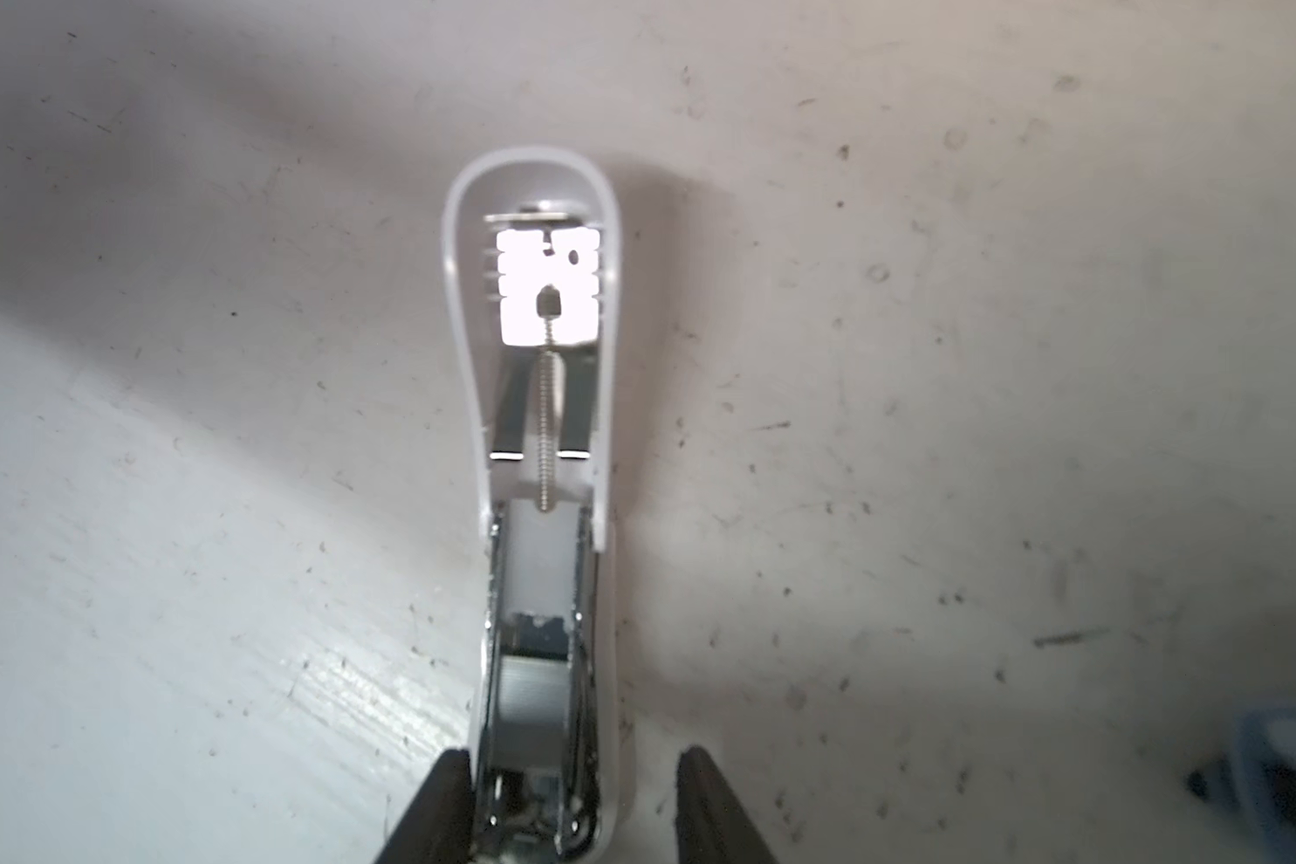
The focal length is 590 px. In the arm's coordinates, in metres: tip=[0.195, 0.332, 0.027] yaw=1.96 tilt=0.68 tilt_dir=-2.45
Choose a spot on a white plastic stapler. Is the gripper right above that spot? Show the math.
White plastic stapler: at (542, 517)
Where the gripper would land: (568, 776)
Offset right in the image ≈ -0.004 m
Offset up in the image ≈ 0.038 m
Image right, in the arm's axes = (cos(yaw), sin(yaw)) = (cos(1.96), sin(1.96)) = (-0.379, 0.925)
Image up, in the arm's axes = (-sin(yaw), cos(yaw)) = (-0.925, -0.379)
Move = offset right × image right + offset up × image up = -0.004 × (-0.379, 0.925) + 0.038 × (-0.925, -0.379) = (-0.034, -0.018) m
Goal = tip + move = (0.195, 0.332) + (-0.034, -0.018) = (0.161, 0.314) m
Length of the move = √((-0.034)² + (-0.018)²) = 0.038 m
Lined up (within 0.02 m)? 0.038 ≥ 0.02, so no
